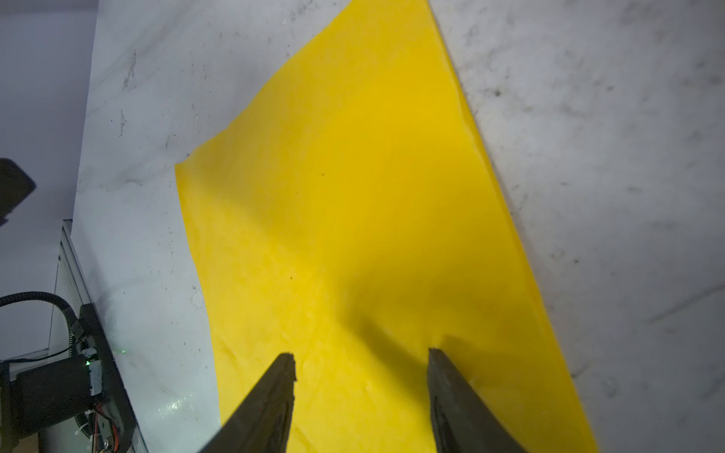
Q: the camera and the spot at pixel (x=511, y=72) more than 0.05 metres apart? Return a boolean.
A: true
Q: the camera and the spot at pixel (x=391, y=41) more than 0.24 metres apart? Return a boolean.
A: false
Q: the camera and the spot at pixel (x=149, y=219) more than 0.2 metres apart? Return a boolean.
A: true
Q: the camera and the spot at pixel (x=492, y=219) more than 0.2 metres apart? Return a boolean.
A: false
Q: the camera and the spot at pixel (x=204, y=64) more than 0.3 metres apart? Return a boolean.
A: false
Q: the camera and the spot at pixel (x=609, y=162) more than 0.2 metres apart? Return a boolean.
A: false
